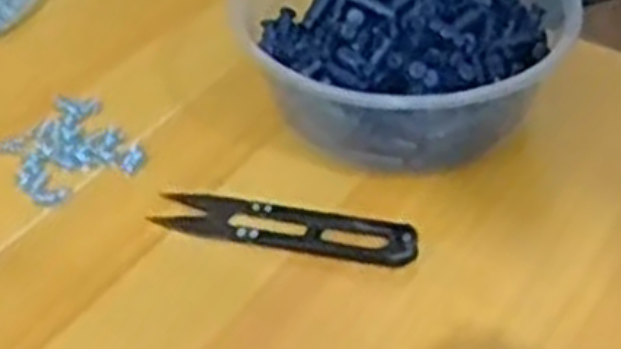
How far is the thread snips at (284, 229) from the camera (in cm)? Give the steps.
Opposite edges: (154, 216), (418, 257)
True span ≈ 10.2 cm
Apparent span = √((418 − 154)² + (257 − 216)²) = 267 px
Focal length ≈ 1140 px
Depth = focal length × true span / apparent span = 1140 × 10.2 / 267 = 43.6 cm
